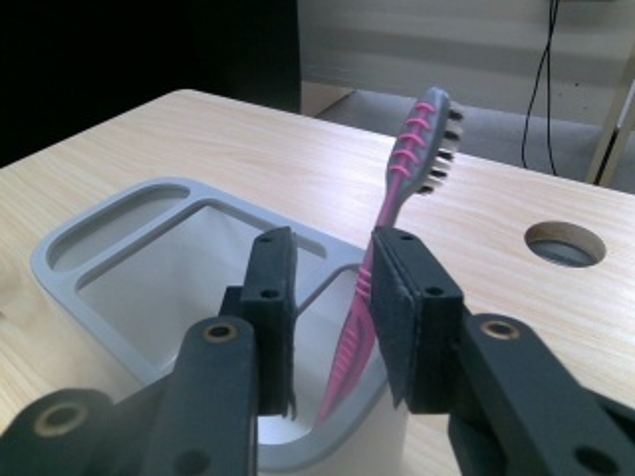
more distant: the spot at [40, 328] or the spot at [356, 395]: the spot at [40, 328]
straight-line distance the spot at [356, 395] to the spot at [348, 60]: 168.5 centimetres
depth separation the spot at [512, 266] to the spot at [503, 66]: 102.6 centimetres
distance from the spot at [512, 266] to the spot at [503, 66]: 123.3 centimetres
